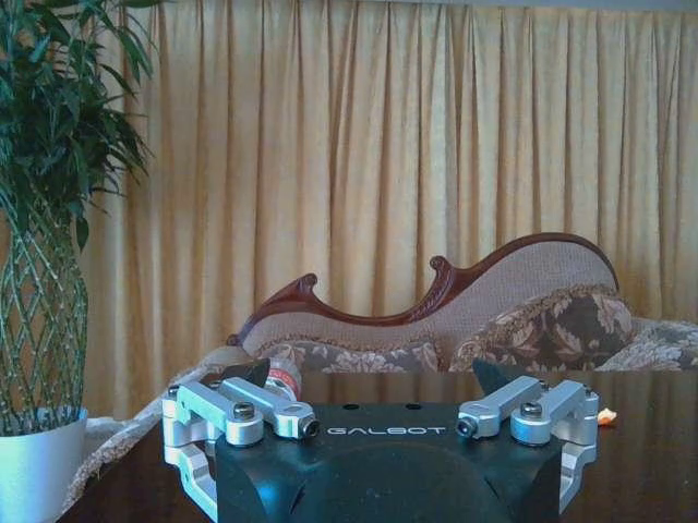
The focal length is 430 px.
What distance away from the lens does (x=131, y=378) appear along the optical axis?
7.477ft

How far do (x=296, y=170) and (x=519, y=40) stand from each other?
1455 mm

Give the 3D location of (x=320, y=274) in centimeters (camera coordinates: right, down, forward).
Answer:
(-16.5, 3.9, 231.0)

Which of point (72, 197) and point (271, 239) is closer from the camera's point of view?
point (72, 197)

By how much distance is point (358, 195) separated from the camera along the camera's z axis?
2361mm

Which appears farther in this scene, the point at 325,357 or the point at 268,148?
the point at 268,148

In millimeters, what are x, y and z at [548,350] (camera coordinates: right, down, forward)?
(723, 307, 1571)

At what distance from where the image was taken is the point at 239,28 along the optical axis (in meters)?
2.280

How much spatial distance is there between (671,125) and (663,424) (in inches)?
106.39

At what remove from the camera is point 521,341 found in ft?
5.200

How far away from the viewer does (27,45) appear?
5.768 feet

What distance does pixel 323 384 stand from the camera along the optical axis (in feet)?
1.929

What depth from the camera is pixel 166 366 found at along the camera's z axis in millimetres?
2298

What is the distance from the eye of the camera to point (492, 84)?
2376 mm

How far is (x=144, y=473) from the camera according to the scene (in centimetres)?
35.9

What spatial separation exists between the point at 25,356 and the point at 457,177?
2178 mm

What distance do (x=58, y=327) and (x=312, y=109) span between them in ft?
5.146

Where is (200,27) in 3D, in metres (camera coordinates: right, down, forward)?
(-0.800, -1.270, 2.265)

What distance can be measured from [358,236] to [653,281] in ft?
5.547

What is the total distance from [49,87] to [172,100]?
79.2 centimetres

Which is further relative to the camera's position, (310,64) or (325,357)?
(310,64)
